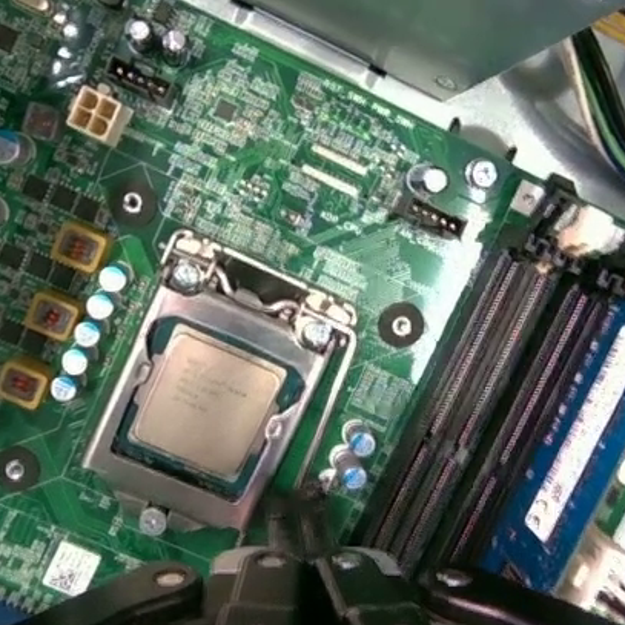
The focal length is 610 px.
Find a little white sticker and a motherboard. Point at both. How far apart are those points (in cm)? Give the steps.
Little white sticker: at (74, 565), depth ≈ 16.0 cm
Motherboard: at (126, 278), depth ≈ 15.2 cm
Offset across the image ≈ 7.8 cm
Depth offset = 16.0 - 15.2 = 0.8 cm
Straight-line distance = √(offset across the image² + depth offset²) = √(7.8² + 0.8²) = 7.8 cm
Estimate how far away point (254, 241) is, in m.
0.154
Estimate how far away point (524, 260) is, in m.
0.150
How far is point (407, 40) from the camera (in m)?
0.134
